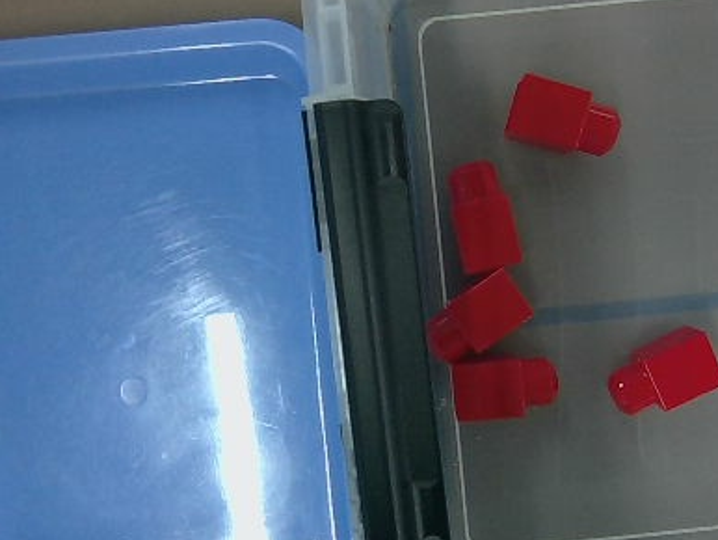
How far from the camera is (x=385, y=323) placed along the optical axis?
1.048 ft

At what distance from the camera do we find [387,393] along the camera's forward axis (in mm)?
320

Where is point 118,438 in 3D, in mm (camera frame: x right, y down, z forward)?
(-139, 98, 507)

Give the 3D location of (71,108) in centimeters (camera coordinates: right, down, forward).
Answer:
(-16.0, -9.0, 50.1)

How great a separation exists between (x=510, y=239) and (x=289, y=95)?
5.89 inches

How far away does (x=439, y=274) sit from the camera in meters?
0.488

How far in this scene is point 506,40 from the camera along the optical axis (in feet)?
1.586

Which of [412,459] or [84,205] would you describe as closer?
[412,459]

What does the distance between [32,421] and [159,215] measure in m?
0.141

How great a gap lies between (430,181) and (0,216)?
0.800 feet

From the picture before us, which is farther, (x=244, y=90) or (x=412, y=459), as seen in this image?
(x=244, y=90)

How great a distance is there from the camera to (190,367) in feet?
1.650

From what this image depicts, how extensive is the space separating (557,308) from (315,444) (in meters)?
0.161

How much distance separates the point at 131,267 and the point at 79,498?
0.455 feet

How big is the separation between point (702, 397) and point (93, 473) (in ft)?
1.169

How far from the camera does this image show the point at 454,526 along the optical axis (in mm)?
496

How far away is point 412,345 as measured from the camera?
32.4 cm

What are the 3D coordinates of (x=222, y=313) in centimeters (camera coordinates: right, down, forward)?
(-7.8, 2.5, 50.1)

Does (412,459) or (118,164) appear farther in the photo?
(118,164)

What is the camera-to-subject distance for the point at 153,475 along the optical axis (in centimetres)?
50.7

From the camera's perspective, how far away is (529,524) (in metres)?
0.494
